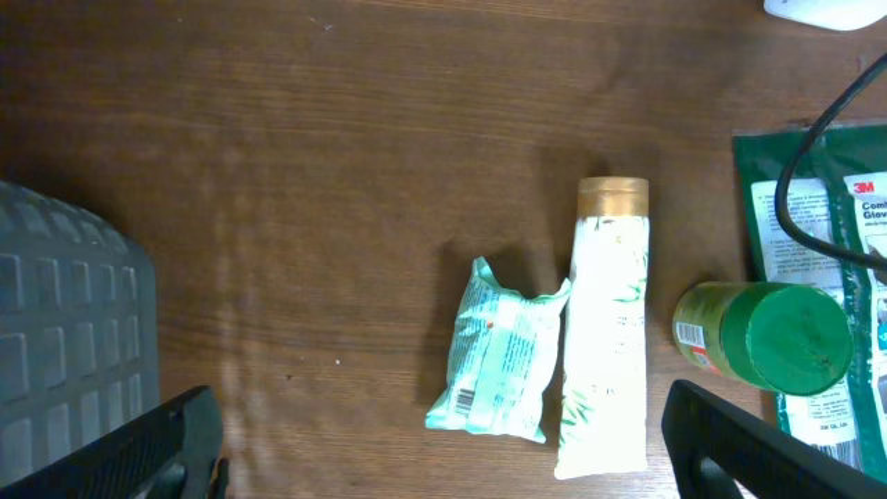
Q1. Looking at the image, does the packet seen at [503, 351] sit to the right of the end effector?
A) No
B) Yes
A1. B

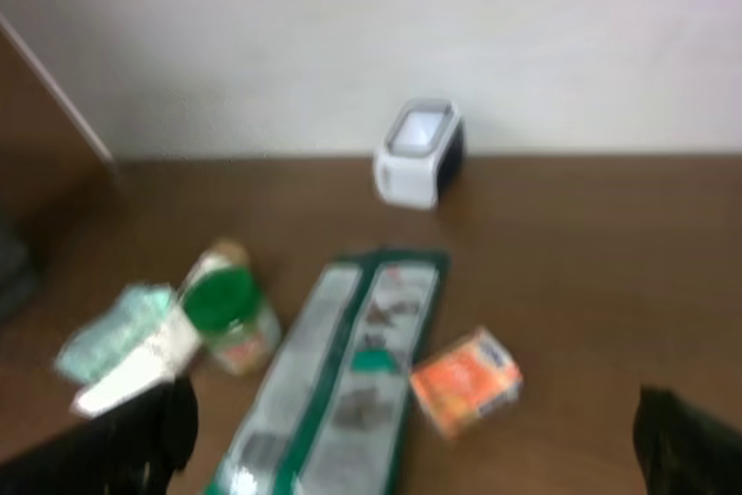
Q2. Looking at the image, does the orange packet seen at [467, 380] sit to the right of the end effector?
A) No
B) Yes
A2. B

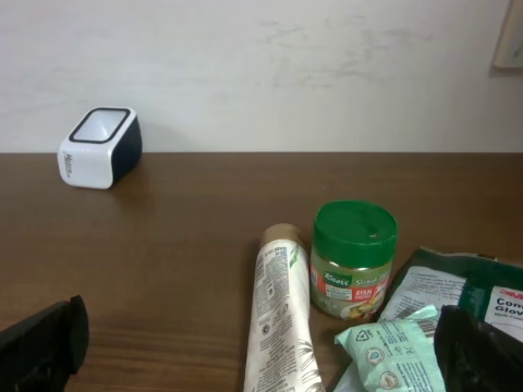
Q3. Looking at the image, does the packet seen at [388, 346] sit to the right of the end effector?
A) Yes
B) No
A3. A

